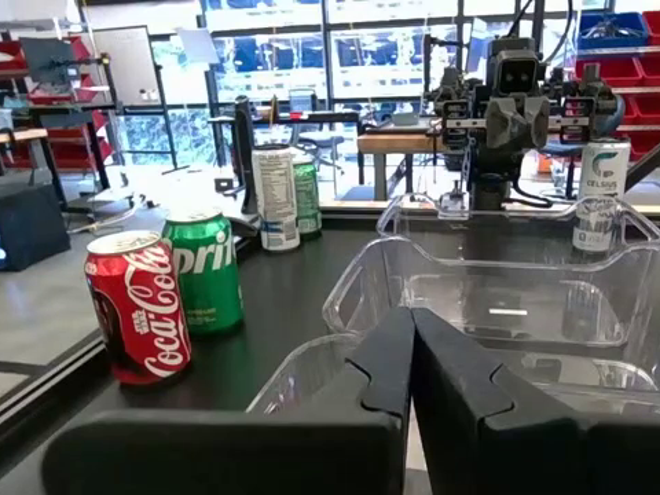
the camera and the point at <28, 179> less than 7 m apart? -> Yes
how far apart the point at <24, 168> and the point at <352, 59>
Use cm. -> 258.8 cm
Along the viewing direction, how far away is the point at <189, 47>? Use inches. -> 149.0 in
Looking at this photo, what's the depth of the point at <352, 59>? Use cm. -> 340.4 cm
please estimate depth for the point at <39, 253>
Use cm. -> 299.4 cm
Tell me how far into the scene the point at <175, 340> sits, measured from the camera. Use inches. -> 15.2 in
